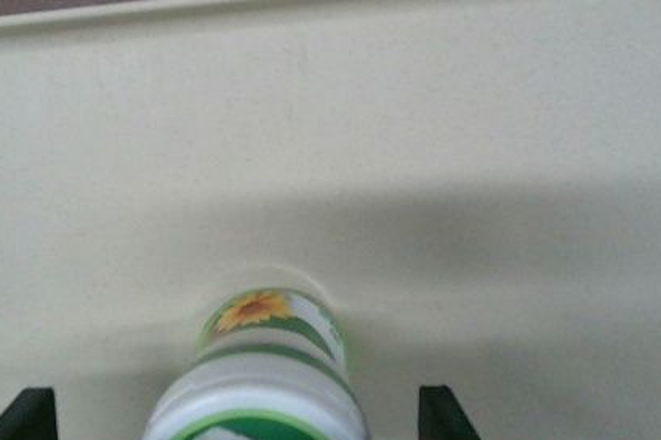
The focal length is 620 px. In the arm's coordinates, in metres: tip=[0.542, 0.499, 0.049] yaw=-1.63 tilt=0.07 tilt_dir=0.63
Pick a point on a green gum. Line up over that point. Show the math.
Green gum: pixel (258, 437)
Where the gripper would land: (240, 391)
Offset right in the image ≈ 0.007 m
Offset up in the image ≈ 0.003 m
Image right, in the arm's axes = (cos(yaw), sin(yaw)) = (cos(-1.63), sin(-1.63)) = (-0.059, -0.998)
Image up, in the arm's axes = (-sin(yaw), cos(yaw)) = (0.998, -0.059)
Move = offset right · image right + offset up · image up = 0.007 · (-0.059, -0.998) + 0.003 · (0.998, -0.059) = (0.003, -0.007) m
Goal = tip + move = (0.542, 0.499) + (0.003, -0.007) = (0.545, 0.492) m
Distance to move = √(0.003² + (-0.007)²) = 0.008 m
Already lined up (within 0.02 m)? 0.008 < 0.02, so yes
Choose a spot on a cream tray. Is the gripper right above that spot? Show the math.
Cream tray: pixel (528, 116)
Where the gripper would land: (240, 391)
Offset right in the image ≈ 0.089 m
Offset up in the image ≈ 0.068 m
Image right, in the arm's axes = (cos(yaw), sin(yaw)) = (cos(-1.63), sin(-1.63)) = (-0.059, -0.998)
Image up, in the arm's axes = (-sin(yaw), cos(yaw)) = (0.998, -0.059)
Move = offset right · image right + offset up · image up = 0.089 · (-0.059, -0.998) + 0.068 · (0.998, -0.059) = (0.063, -0.093) m
Goal = tip + move = (0.542, 0.499) + (0.063, -0.093) = (0.605, 0.406) m
Distance to move = √(0.063² + (-0.093)²) = 0.112 m
Lined up (within 0.02 m)? 0.112 ≥ 0.02, so no
